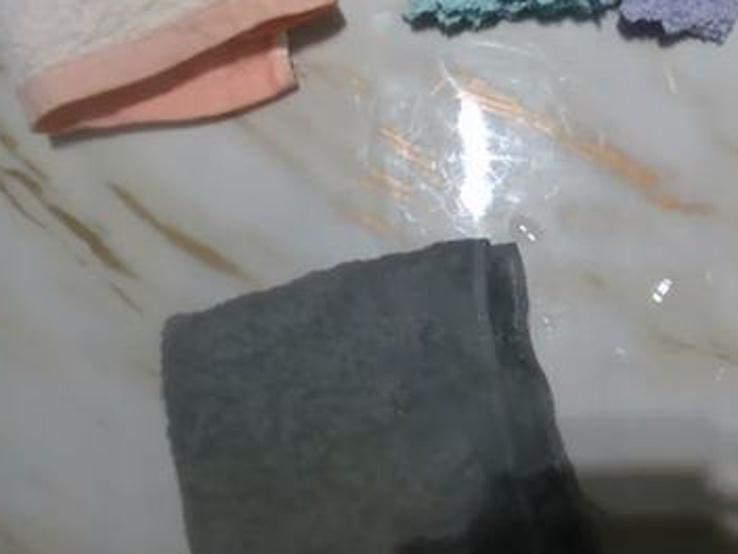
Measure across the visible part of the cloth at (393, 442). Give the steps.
Physical size: about 16.0 cm
Edges: (178, 478), (553, 417)
Apparent size = sqrt((553 - 178)^2 + (478 - 417)^2) = 380 px
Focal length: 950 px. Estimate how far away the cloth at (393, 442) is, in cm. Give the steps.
Distance = focal length * physical size / apparent size = 950 * 16.0 / 380 = 40.0 cm
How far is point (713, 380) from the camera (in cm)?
43.0
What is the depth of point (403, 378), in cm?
39.1
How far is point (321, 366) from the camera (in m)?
0.39
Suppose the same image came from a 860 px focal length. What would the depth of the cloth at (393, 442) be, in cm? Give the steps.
Distance = focal length * physical size / apparent size = 860 * 16.0 / 380 = 36.2 cm
